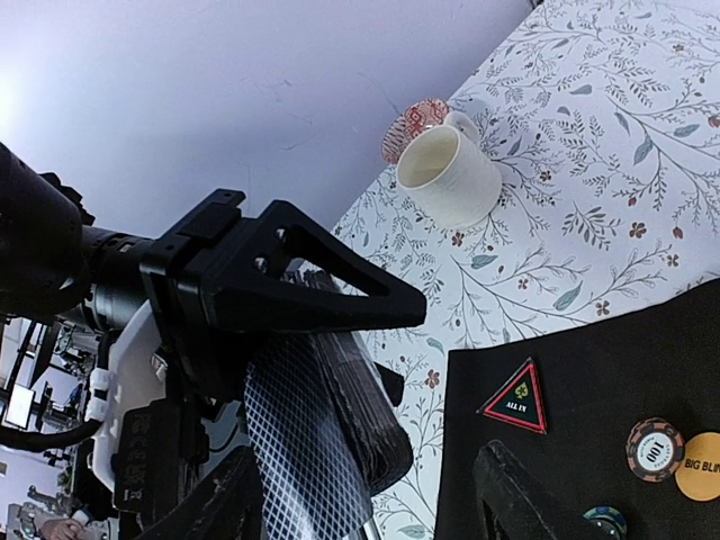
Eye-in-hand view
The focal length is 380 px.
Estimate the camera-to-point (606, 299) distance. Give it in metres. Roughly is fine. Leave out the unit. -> 0.28
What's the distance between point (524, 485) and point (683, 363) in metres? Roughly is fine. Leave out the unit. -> 0.25
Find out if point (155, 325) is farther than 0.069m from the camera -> yes
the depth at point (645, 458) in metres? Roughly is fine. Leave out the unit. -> 0.18
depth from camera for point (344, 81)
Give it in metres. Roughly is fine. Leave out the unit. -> 0.58
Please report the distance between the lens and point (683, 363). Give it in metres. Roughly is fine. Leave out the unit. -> 0.21
